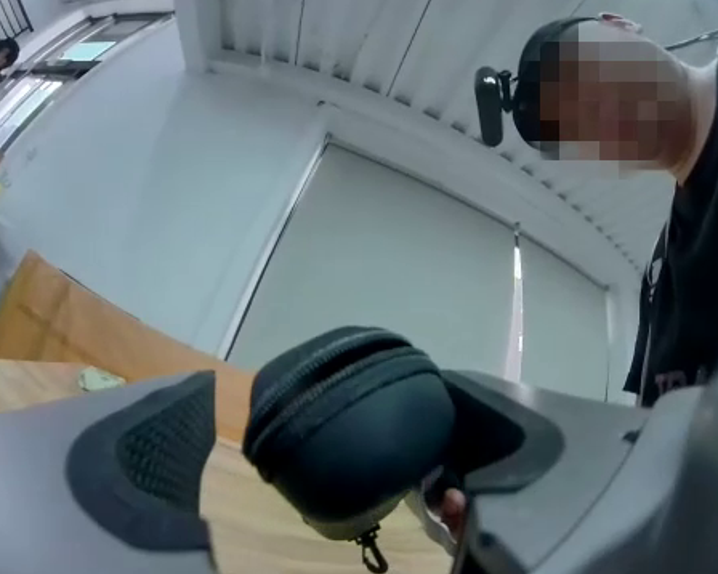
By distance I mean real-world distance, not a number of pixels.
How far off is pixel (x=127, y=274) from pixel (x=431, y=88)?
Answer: ~214.6 centimeters
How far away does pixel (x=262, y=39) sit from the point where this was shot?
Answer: ~106.2 centimeters
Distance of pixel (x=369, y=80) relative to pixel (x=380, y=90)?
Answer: ~11.1 centimeters
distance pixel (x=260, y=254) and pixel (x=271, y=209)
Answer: ~23.4 centimeters
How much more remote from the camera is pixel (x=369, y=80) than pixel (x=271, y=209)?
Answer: ~30.1 centimeters
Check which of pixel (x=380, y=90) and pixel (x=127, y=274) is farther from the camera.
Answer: pixel (x=380, y=90)
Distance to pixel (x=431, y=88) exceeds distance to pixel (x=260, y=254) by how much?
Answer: ~31.4 centimeters
